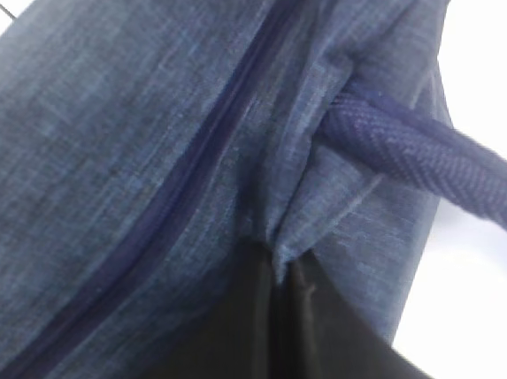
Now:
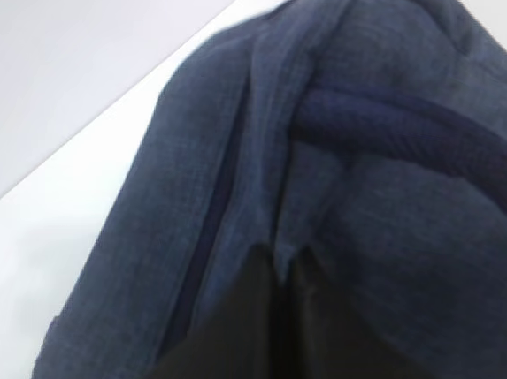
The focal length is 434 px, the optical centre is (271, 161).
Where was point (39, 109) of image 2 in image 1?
out of view
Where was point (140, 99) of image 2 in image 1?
out of view
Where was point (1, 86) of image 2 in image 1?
out of view
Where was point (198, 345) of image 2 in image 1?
on the gripper
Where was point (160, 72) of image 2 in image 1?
out of view
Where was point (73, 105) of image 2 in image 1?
out of view
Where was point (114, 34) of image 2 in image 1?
out of view
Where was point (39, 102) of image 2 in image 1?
out of view
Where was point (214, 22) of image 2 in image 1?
out of view
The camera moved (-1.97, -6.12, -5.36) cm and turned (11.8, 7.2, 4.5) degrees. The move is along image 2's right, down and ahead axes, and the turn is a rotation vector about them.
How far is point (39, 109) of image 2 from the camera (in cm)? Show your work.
Match in image 1: out of view, so can't triangulate
Estimated depth ≈ 37.4 cm
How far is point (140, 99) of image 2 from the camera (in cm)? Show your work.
Match in image 1: out of view, so can't triangulate
Estimated depth ≈ 41.6 cm
